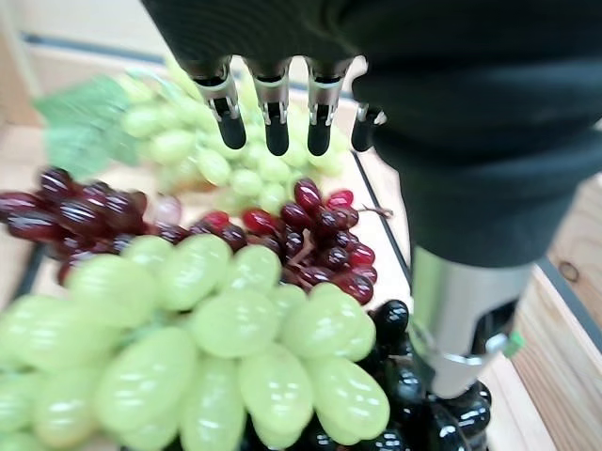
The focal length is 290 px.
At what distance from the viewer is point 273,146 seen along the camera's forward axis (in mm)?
168

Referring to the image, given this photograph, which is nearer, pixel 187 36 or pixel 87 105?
pixel 187 36

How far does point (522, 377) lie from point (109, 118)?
0.38 metres

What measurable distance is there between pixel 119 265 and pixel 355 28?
9.4 cm

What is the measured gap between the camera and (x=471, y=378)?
0.255ft

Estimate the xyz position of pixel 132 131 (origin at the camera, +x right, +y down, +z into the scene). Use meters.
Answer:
(-0.131, -0.083, 0.220)

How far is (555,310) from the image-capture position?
0.906 feet

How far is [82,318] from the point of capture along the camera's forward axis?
98mm

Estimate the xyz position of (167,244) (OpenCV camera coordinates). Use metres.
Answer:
(-0.057, 0.001, 0.121)

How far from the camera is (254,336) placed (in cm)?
9.9

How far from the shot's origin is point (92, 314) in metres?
0.09

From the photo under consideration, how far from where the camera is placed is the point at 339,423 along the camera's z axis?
3.62 inches

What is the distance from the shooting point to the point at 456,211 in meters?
0.05

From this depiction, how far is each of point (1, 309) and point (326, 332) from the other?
0.20m

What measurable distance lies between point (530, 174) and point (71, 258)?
0.22 metres

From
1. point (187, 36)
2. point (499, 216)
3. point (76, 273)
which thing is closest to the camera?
point (499, 216)

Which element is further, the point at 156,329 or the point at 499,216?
the point at 156,329
